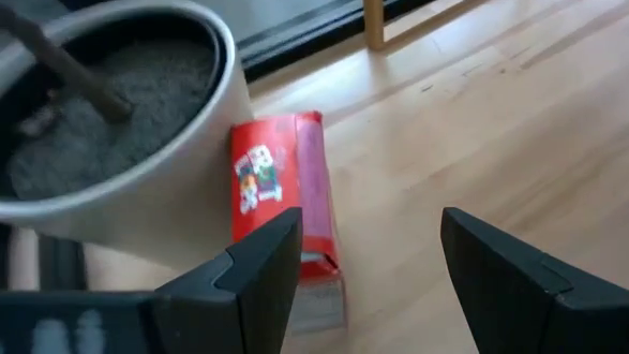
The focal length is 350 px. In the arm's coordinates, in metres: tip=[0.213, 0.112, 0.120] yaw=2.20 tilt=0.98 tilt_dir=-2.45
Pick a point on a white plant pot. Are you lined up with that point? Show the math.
White plant pot: pixel (161, 129)
Going straight down, the gripper lands at: (382, 319)
Error right in the picture ≈ -0.095 m
Error up in the picture ≈ 0.057 m
Picture right, in the arm's axes = (cos(yaw), sin(yaw)) = (cos(2.20), sin(2.20)) = (-0.589, 0.808)
Picture up, in the arm's axes = (-sin(yaw), cos(yaw)) = (-0.808, -0.589)
Move = error right × picture right + error up × picture up = -0.095 × (-0.589, 0.808) + 0.057 × (-0.808, -0.589) = (0.010, -0.110) m
Target = tip + move = (0.213, 0.112) + (0.010, -0.110) = (0.223, 0.002) m
Length of the move = √(0.010² + (-0.110)²) = 0.110 m
Lined up (within 0.02 m)? 0.110 ≥ 0.02, so no
